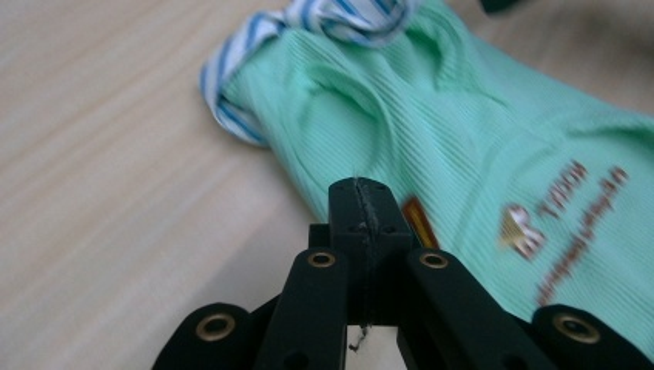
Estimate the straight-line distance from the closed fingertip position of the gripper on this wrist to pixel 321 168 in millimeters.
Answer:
32

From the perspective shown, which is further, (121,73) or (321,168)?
(121,73)

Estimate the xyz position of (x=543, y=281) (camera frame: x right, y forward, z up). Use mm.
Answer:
(98, 150, -43)

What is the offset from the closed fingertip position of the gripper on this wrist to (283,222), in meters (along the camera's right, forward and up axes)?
(-0.030, 0.039, -0.010)

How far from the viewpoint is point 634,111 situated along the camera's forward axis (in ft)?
0.635

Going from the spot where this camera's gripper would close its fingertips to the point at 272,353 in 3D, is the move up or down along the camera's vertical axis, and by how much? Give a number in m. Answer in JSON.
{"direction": "down", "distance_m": 0.017}

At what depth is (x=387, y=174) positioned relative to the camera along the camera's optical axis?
5.59 inches

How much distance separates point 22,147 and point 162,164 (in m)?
0.067

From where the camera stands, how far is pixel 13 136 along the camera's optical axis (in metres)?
0.161

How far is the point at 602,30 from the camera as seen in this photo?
0.729ft

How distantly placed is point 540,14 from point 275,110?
20.5 cm

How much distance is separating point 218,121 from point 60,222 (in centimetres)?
8.2

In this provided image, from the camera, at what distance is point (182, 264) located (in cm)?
14.2

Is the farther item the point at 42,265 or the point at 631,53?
the point at 631,53

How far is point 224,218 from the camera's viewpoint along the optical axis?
0.151 meters

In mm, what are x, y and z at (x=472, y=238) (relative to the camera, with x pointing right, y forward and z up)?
(66, 152, -24)

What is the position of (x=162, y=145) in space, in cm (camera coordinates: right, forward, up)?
(-8.1, 16.4, 2.0)

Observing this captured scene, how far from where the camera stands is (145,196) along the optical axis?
153mm

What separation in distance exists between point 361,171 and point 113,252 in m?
0.111

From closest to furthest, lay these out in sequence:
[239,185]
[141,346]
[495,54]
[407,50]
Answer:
1. [141,346]
2. [239,185]
3. [407,50]
4. [495,54]

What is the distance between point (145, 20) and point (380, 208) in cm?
19.6

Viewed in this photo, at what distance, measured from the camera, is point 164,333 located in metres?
0.131

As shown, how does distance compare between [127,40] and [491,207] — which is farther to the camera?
[127,40]

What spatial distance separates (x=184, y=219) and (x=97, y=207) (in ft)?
0.130

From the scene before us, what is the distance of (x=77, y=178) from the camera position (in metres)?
0.155

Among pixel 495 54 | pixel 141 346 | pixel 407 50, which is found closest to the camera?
pixel 141 346

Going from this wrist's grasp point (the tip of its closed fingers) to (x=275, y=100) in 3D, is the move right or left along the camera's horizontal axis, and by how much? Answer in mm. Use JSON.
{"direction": "left", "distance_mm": 31}
